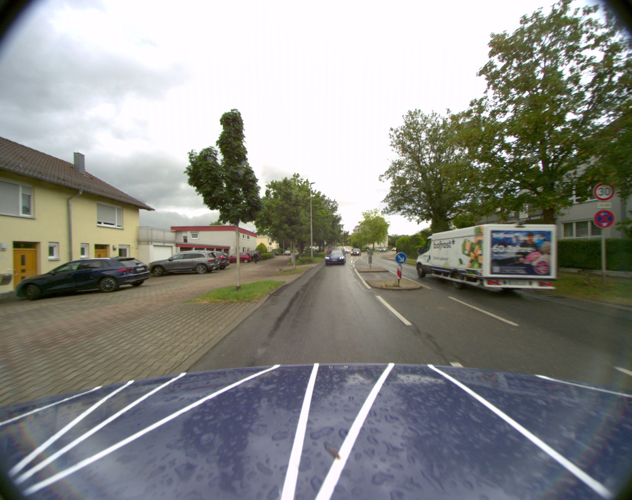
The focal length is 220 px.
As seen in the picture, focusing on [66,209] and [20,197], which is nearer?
[20,197]

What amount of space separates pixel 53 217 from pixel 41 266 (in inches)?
101

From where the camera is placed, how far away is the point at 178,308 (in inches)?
253

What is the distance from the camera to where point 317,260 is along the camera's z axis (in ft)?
84.6

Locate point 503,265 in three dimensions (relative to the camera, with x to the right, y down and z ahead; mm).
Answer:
(4966, 356, 5916)

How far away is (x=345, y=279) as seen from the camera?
1342cm

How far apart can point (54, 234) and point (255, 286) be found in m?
11.5

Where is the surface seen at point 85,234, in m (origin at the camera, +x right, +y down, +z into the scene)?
(-13.71, -1.08, 13.15)

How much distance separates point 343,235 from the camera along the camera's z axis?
55443 millimetres

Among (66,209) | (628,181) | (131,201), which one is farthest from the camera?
(131,201)

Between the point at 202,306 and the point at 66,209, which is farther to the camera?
the point at 66,209

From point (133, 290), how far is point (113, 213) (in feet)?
28.3

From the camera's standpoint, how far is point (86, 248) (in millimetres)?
13292

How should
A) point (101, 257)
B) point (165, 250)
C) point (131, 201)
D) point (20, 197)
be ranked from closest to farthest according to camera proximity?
point (20, 197) < point (101, 257) < point (131, 201) < point (165, 250)

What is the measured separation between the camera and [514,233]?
5.64 m

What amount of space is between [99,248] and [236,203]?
13651 mm

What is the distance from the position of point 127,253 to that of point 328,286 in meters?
15.5

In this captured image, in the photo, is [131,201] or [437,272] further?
[131,201]

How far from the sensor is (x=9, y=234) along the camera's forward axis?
979cm

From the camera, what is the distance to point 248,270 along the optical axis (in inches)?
758

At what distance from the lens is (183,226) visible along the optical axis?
36.2 meters

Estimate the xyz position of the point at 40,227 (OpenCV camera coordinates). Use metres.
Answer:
(-13.65, -1.22, 10.93)

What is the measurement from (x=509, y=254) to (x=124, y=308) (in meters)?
10.8
